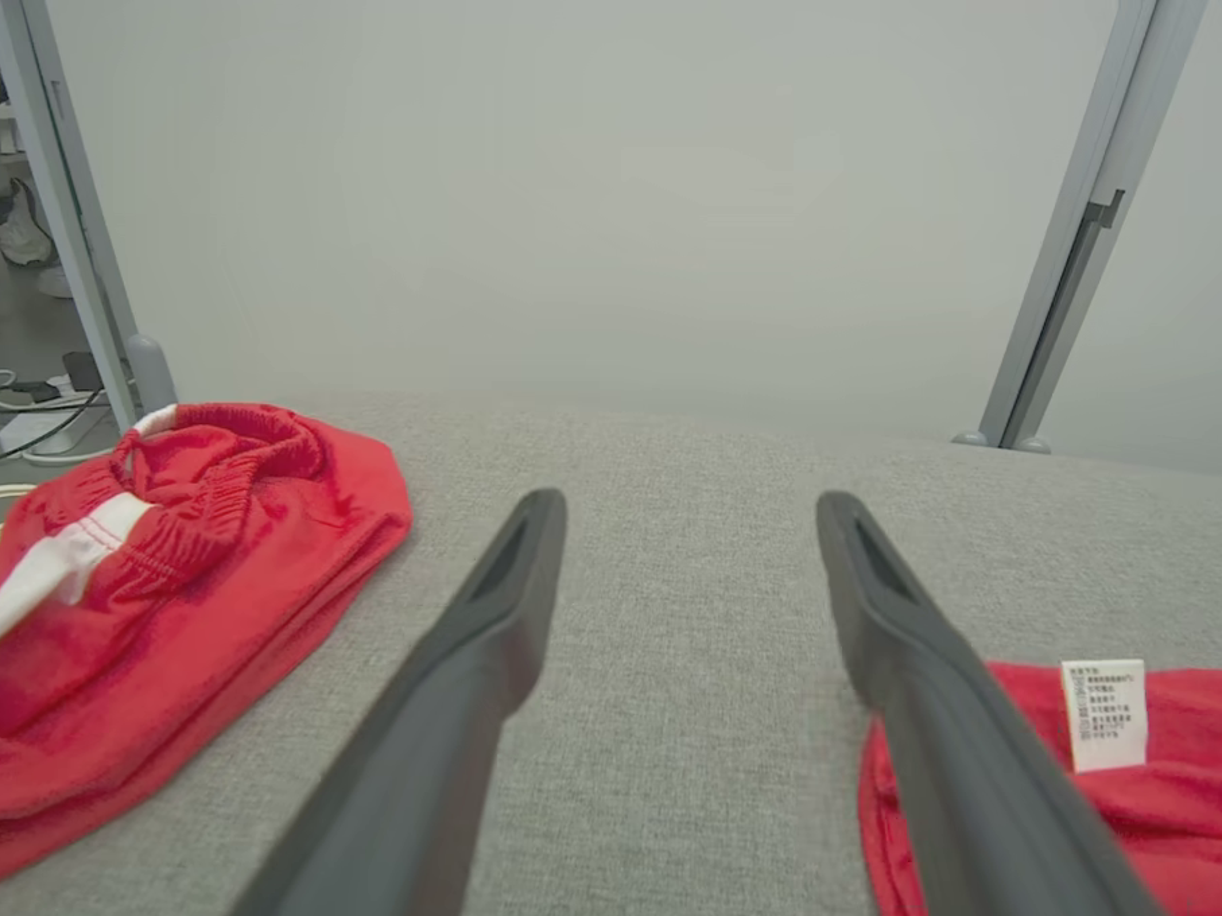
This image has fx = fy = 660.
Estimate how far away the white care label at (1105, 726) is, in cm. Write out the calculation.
Physical size ≈ 3.3 cm
Endpoints: (1102, 661), (1108, 769)
Apparent size = sqrt((1108 - 1102)^2 + (769 - 661)^2) = 108 px
Distance from the camera = focal length * physical size / apparent size = 660 * 3.3 / 108 = 20.2 cm
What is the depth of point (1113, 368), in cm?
68.3
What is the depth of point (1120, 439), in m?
0.723
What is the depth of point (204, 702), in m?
0.196
